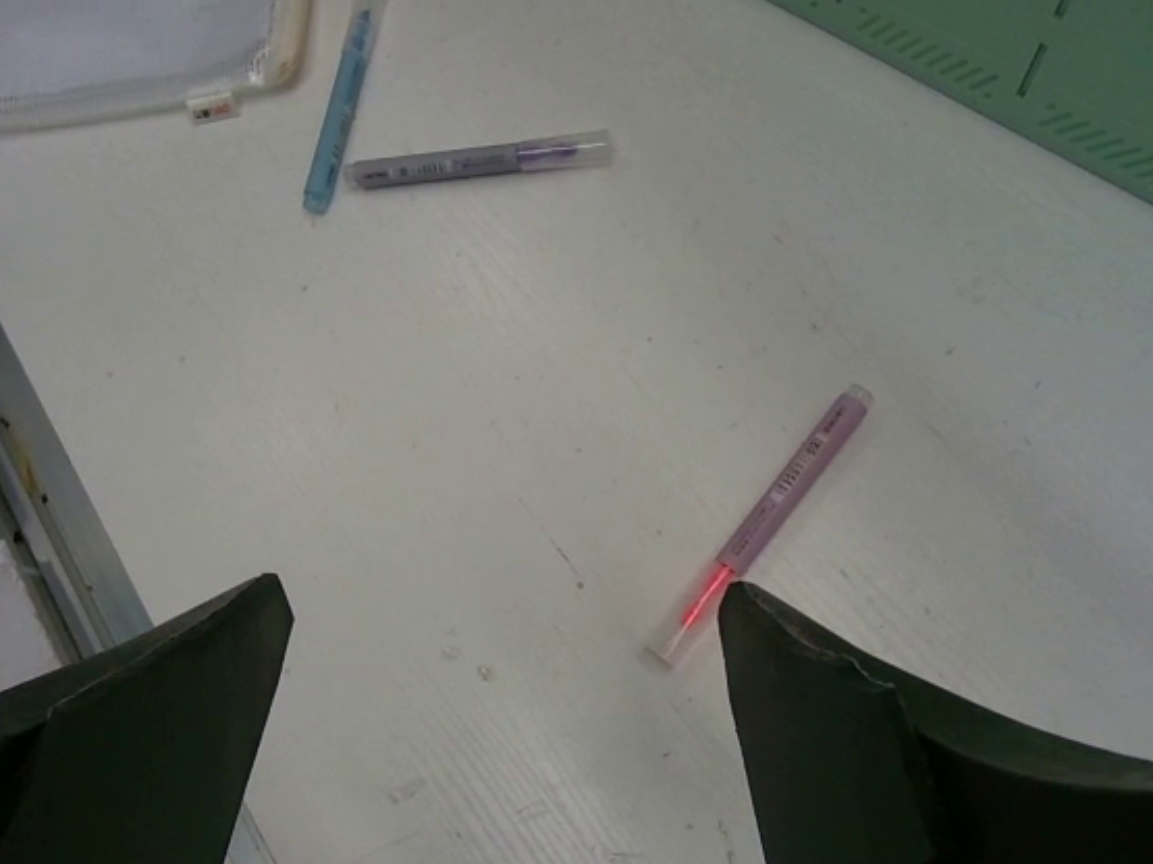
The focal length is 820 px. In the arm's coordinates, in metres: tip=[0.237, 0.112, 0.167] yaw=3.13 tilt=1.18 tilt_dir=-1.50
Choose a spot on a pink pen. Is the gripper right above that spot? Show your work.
Pink pen: pixel (848, 410)
Spot straight below the gripper: (605, 673)
Error right in the image ≈ 0.089 m
Error up in the image ≈ 0.089 m
Image right, in the arm's axes = (cos(yaw), sin(yaw)) = (cos(3.13), sin(3.13)) = (-1.000, 0.012)
Image up, in the arm's axes = (-sin(yaw), cos(yaw)) = (-0.012, -1.000)
Move = error right × image right + error up × image up = 0.089 × (-1.000, 0.012) + 0.089 × (-0.012, -1.000) = (-0.090, -0.088) m
Target = tip + move = (0.237, 0.112) + (-0.090, -0.088) = (0.147, 0.024) m
Length of the move = √((-0.090)² + (-0.088)²) = 0.126 m
Lined up (within 0.02 m)? 0.126 ≥ 0.02, so no
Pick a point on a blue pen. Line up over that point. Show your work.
Blue pen: pixel (320, 181)
Spot straight below the gripper: (605, 673)
Error right in the image ≈ -0.124 m
Error up in the image ≈ 0.218 m
Image right, in the arm's axes = (cos(yaw), sin(yaw)) = (cos(3.13), sin(3.13)) = (-1.000, 0.012)
Image up, in the arm's axes = (-sin(yaw), cos(yaw)) = (-0.012, -1.000)
Move = error right × image right + error up × image up = -0.124 × (-1.000, 0.012) + 0.218 × (-0.012, -1.000) = (0.121, -0.219) m
Target = tip + move = (0.237, 0.112) + (0.121, -0.219) = (0.358, -0.107) m
Length of the move = √(0.121² + (-0.219)²) = 0.250 m
Lined up before the move (within 0.02 m)? 0.250 ≥ 0.02, so no
